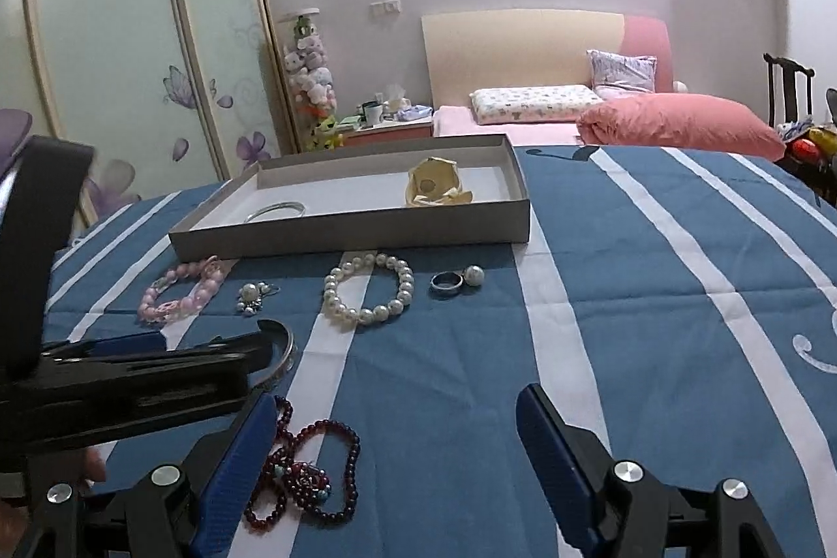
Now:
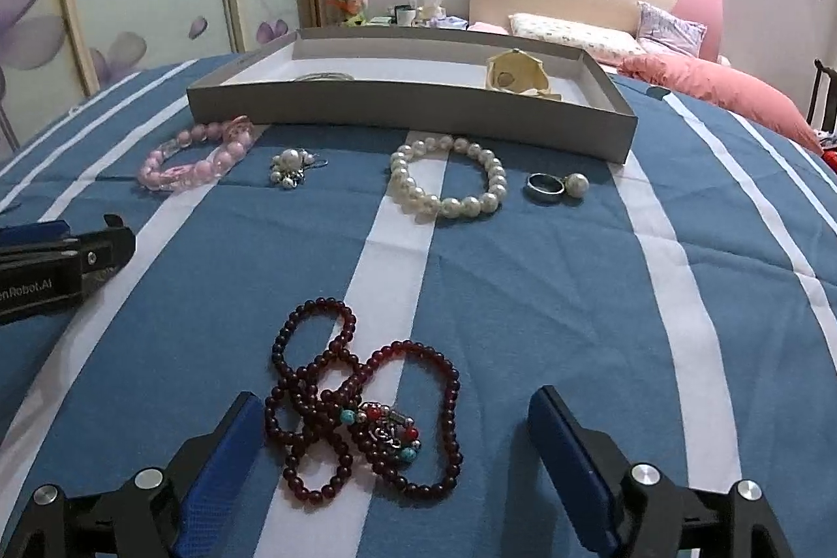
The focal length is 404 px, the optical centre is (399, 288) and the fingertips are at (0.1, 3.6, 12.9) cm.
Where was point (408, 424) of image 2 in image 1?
[321, 474]
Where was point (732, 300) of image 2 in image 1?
[622, 342]
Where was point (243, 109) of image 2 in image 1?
[214, 249]
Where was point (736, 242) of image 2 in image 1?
[635, 287]
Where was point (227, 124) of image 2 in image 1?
[203, 263]
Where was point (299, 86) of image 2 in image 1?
[254, 227]
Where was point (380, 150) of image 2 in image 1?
[319, 273]
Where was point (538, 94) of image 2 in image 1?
[446, 199]
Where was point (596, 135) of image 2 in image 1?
[495, 225]
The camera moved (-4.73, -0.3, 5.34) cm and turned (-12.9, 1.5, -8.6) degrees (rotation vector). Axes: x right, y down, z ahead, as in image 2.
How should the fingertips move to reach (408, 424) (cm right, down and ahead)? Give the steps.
Match in image 1: (321, 474)
Lens distortion: too large to triangulate
Estimated depth ≈ 11.0 cm
Right of the camera ≈ 0.3 cm
Down from the camera ≈ 3.9 cm
Offset = (right, down, depth) − fingertips = (0.3, 3.9, 11.0) − (0.1, 3.6, 12.9) = (0.2, 0.3, -1.9) cm
If I closed now, would that point be between the fingertips? yes
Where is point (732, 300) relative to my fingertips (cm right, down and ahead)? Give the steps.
Match in image 1: (622, 342)
Lens distortion: too large to triangulate
Estimated depth ≈ 14.2 cm
Right of the camera ≈ 15.8 cm
Down from the camera ≈ 0.6 cm
Offset = (right, down, depth) − fingertips = (15.8, 0.6, 14.2) − (0.1, 3.6, 12.9) = (15.7, -3.0, 1.3) cm
If I closed now, would that point be between the fingertips? no
